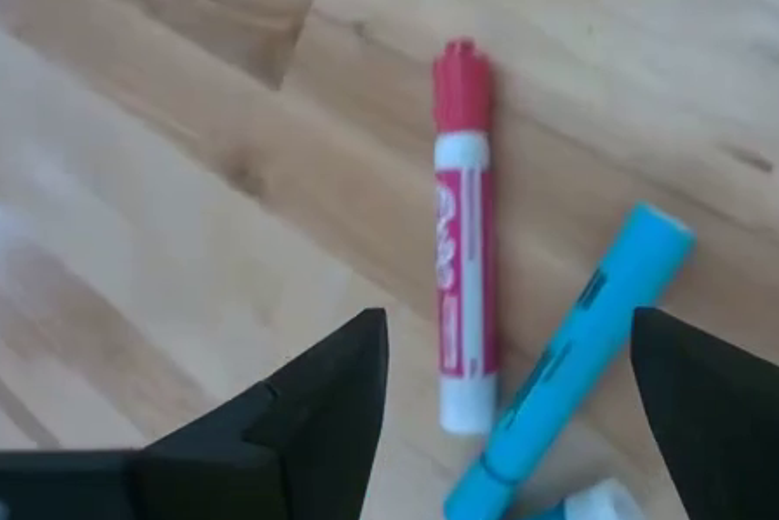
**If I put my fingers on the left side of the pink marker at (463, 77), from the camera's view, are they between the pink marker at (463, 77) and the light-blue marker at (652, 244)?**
no

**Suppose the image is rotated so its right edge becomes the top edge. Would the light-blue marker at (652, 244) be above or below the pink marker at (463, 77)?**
above

